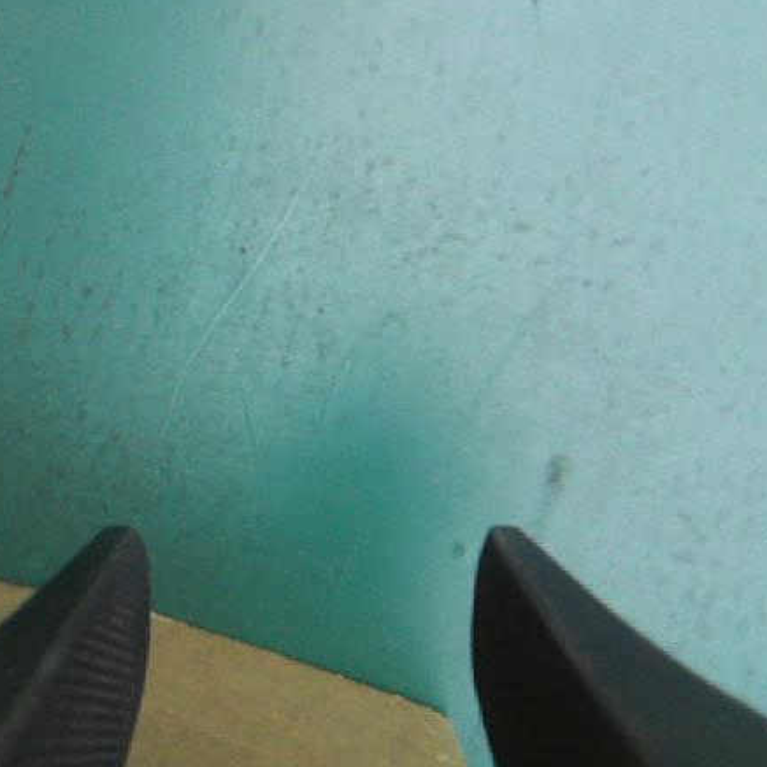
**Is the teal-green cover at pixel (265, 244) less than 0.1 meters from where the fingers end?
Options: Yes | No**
No

